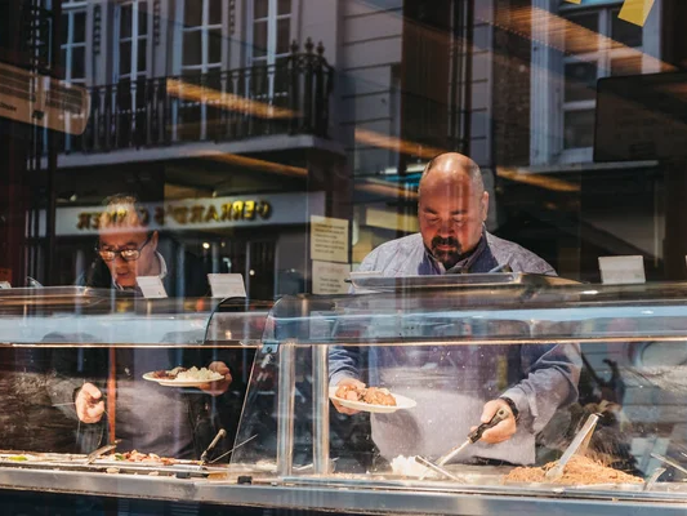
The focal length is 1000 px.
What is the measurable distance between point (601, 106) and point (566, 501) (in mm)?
4987

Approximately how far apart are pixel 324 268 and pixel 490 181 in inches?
57.6

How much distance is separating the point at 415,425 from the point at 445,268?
0.68 meters

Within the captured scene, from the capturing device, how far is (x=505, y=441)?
2814 millimetres

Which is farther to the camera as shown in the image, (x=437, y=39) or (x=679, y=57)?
(x=437, y=39)

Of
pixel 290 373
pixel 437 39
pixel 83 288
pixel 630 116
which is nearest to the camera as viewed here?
pixel 290 373

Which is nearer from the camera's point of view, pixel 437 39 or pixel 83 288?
pixel 83 288

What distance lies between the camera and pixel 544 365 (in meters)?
2.88

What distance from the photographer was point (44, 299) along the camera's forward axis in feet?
11.0

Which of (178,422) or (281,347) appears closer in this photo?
(281,347)

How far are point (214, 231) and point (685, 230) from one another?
157 inches

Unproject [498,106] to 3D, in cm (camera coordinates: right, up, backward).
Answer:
(119, 117, -770)

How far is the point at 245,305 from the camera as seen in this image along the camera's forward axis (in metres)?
3.00

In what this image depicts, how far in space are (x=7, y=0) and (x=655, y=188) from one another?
14.9ft

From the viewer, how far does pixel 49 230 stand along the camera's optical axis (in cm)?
711

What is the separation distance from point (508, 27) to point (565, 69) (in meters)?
0.53

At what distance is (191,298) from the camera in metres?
3.14

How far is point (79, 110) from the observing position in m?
7.50

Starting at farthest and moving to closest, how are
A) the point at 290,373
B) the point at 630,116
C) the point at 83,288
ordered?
1. the point at 630,116
2. the point at 83,288
3. the point at 290,373

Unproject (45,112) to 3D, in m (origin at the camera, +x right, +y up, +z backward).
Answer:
(-2.00, 0.98, -6.75)

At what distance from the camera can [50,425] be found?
353 cm

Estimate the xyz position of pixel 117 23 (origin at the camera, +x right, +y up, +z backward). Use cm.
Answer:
(-196, 203, -869)

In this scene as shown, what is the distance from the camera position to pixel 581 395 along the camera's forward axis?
9.91 ft
